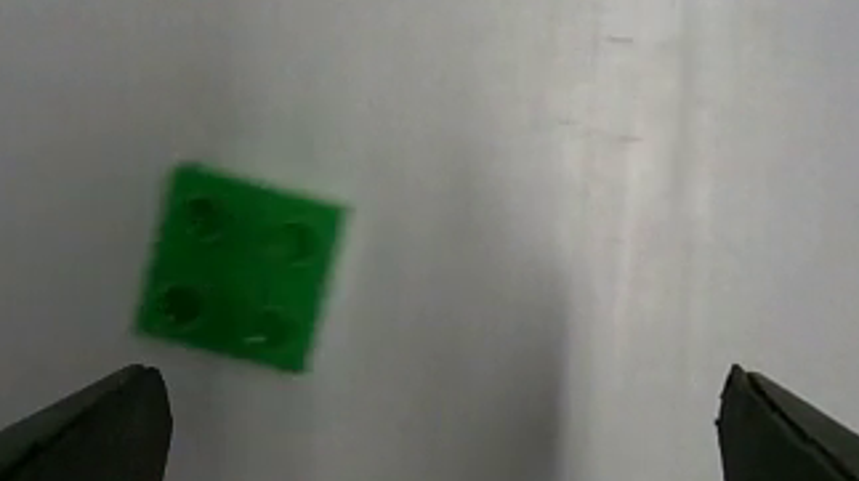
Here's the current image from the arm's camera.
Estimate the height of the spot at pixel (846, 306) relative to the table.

Around 0.0 cm

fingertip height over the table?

Around 5.9 cm

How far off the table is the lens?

Around 20.4 cm

